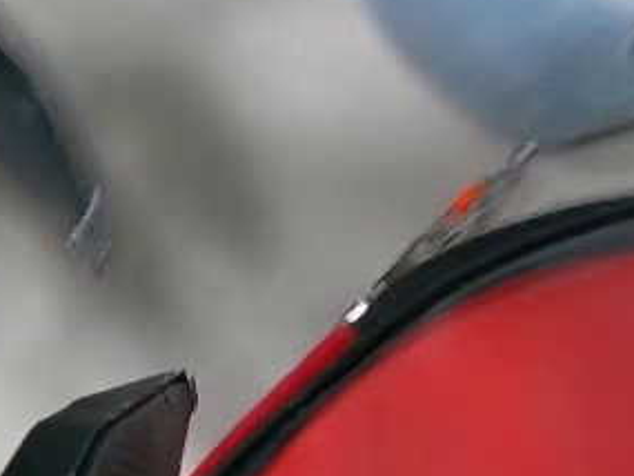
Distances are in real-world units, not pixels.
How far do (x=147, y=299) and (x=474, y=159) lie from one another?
0.100 m

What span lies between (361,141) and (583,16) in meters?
0.082

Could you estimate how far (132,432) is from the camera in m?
0.085

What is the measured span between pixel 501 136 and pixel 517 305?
69 mm

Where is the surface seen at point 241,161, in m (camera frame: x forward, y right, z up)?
(0.272, -0.022, 0.023)

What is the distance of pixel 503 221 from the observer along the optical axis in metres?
0.233

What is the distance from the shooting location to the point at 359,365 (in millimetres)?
198

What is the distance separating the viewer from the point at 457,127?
0.263 m

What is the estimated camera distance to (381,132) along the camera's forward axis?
0.269 meters

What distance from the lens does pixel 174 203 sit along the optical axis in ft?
0.873

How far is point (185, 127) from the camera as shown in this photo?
0.942 feet

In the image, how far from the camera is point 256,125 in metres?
0.282

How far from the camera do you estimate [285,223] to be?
0.252 metres

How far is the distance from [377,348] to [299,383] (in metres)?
0.019

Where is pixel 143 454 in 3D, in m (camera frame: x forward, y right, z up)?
(0.088, -0.017, -0.022)

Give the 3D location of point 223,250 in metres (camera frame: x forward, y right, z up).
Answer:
(0.250, -0.026, -0.004)

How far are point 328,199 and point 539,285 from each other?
7.8cm
